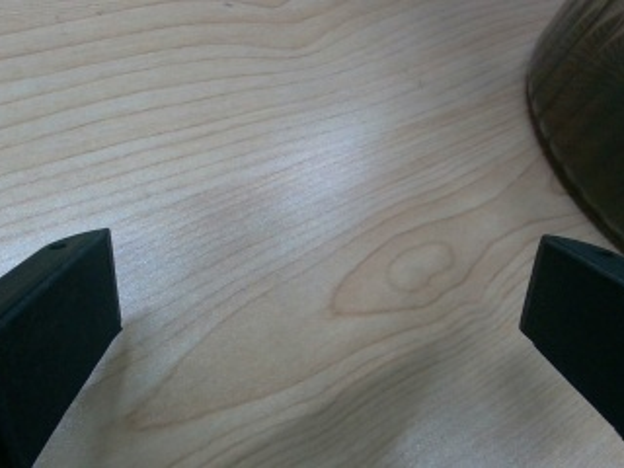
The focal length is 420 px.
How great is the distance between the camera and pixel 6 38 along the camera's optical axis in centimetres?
13.2

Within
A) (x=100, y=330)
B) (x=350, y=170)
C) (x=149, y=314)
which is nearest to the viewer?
(x=100, y=330)

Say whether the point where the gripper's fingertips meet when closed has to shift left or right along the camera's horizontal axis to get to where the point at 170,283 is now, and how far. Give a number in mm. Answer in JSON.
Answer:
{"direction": "left", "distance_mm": 38}

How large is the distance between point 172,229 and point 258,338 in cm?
3.8

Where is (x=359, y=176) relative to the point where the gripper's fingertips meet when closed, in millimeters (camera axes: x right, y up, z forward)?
(14, 26, 26)

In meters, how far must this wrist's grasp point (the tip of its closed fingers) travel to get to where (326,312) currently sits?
0.014

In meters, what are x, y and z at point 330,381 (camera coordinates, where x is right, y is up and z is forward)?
(0.004, -0.037, 0.106)

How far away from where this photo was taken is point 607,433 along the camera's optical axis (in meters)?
0.118

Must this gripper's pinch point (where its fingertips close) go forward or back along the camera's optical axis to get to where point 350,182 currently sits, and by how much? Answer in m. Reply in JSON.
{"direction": "forward", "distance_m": 0.024}

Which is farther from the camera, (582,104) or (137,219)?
(582,104)

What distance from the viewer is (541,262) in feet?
0.295

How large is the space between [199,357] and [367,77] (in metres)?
0.120

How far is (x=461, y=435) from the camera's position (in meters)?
0.108

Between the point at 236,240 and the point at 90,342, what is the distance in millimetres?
51

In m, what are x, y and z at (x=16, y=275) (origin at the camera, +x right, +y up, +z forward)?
(-0.047, -0.007, 0.063)

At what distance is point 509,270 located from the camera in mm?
136

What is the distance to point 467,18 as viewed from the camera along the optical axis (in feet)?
0.653

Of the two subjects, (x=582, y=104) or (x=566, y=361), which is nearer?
(x=566, y=361)

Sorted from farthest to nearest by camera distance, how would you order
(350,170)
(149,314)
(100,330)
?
(350,170), (149,314), (100,330)

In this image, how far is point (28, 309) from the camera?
0.057m

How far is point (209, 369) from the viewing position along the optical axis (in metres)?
0.100

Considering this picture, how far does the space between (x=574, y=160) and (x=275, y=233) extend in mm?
113

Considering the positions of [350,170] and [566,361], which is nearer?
[566,361]

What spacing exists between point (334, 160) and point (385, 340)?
0.059m

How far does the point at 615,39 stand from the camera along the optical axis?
5.63 inches

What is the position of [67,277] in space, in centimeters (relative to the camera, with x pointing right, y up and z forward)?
(-4.0, -0.7, 6.7)

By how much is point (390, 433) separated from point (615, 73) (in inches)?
5.25
